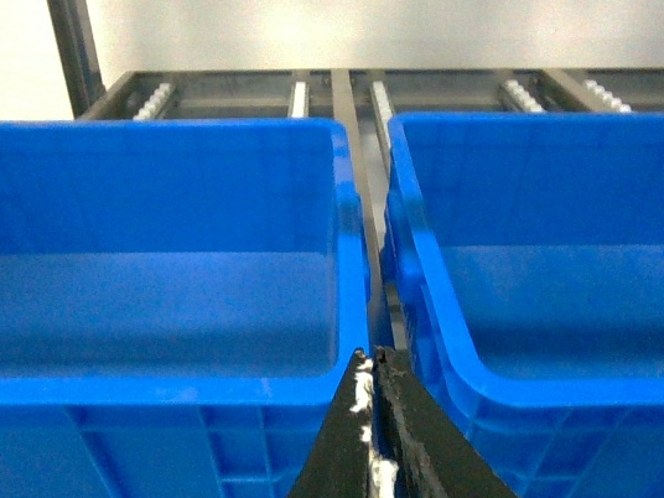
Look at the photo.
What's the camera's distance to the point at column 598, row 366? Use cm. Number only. 45
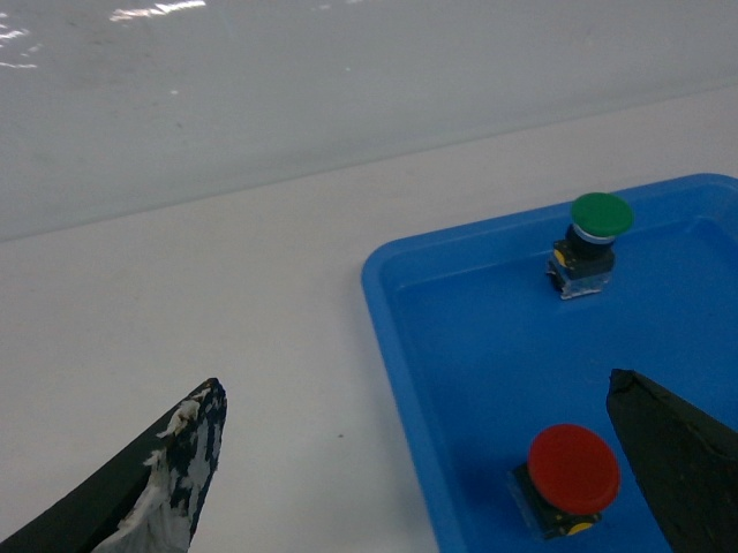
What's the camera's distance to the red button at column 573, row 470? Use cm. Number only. 20
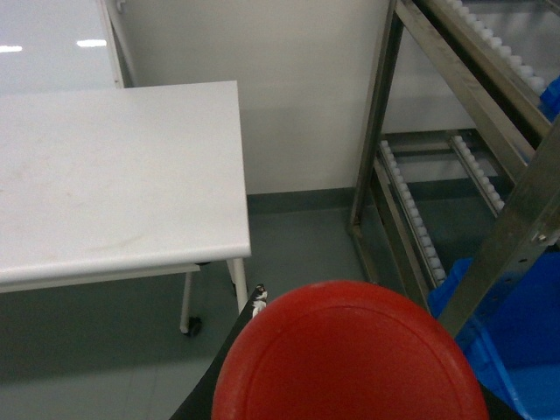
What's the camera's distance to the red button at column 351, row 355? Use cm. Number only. 7
